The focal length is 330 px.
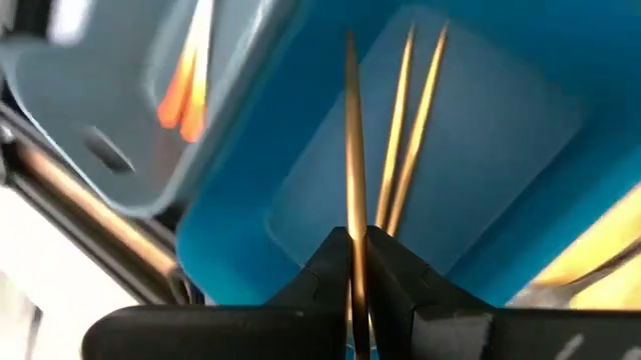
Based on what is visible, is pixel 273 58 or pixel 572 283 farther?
pixel 572 283

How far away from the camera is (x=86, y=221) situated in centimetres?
30.3

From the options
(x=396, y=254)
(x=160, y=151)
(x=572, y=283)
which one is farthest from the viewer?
(x=160, y=151)

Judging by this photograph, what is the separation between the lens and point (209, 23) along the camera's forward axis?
0.731ft

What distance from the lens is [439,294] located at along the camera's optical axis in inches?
2.45

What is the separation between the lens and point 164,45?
0.235m

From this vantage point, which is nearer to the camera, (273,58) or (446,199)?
(273,58)

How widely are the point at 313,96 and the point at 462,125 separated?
3.19 inches

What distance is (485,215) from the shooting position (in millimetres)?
172

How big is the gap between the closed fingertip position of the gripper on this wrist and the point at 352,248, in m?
0.020

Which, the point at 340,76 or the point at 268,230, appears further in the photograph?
the point at 268,230

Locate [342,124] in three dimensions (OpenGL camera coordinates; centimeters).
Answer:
(1.1, 3.6, -19.7)

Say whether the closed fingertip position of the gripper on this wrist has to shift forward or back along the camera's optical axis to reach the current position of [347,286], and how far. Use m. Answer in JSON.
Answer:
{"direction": "back", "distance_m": 0.042}

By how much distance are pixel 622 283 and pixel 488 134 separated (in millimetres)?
93

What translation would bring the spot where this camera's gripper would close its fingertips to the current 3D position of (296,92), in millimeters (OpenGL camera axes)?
(-24, 66, -56)

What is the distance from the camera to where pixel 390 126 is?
187 mm

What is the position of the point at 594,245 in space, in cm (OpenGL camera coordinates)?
(13.2, -3.0, -15.6)

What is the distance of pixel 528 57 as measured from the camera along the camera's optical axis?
156 millimetres

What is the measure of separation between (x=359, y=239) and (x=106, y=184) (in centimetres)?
14.7

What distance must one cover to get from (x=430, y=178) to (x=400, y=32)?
0.083m

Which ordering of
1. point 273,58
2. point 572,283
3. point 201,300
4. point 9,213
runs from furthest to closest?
point 9,213 → point 201,300 → point 572,283 → point 273,58

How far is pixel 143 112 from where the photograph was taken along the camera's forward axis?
23.8 centimetres

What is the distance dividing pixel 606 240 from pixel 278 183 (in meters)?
0.178

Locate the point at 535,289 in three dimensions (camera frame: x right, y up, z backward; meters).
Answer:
(0.111, -0.055, -0.168)

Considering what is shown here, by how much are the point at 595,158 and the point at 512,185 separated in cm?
3.6

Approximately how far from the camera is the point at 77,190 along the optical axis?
0.298 metres

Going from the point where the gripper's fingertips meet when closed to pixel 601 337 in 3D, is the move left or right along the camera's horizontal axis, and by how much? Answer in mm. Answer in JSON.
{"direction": "right", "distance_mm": 20}
